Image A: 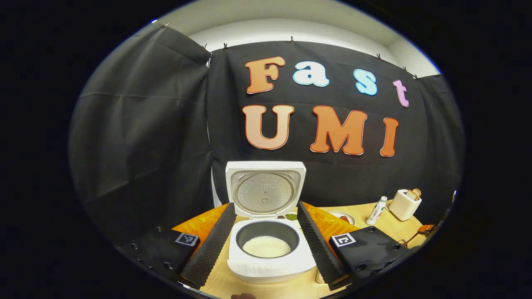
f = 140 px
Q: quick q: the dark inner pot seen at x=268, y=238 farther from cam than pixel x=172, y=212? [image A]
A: no
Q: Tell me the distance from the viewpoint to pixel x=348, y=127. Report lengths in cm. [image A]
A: 68.9
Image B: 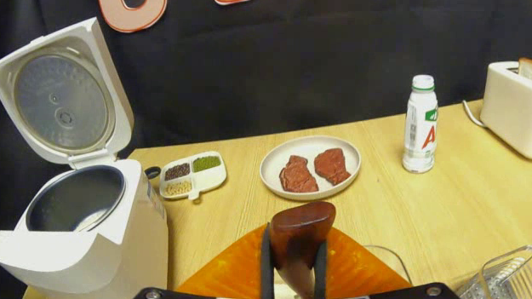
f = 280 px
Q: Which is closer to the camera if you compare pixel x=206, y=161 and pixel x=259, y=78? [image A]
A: pixel x=259, y=78
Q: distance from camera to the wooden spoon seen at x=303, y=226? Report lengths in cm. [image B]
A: 11.4
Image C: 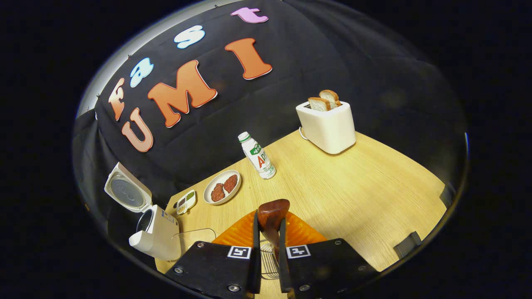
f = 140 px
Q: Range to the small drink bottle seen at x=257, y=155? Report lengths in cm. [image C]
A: 42.4
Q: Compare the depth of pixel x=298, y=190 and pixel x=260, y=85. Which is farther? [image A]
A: pixel x=260, y=85
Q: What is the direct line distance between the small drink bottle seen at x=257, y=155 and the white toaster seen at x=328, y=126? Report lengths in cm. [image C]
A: 23.5
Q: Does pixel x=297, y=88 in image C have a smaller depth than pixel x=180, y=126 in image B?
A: yes
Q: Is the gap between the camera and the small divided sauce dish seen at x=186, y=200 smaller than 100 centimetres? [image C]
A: yes
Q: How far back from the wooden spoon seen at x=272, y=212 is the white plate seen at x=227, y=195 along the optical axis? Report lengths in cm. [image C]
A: 37.8
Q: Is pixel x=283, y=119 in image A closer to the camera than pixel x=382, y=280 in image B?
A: no
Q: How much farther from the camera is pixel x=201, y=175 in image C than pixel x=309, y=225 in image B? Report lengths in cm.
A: 69.6
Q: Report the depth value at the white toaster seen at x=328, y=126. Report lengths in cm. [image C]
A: 33.9
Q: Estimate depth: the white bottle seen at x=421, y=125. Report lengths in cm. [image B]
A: 40.9
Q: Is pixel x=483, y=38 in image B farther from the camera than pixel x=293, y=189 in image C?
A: yes
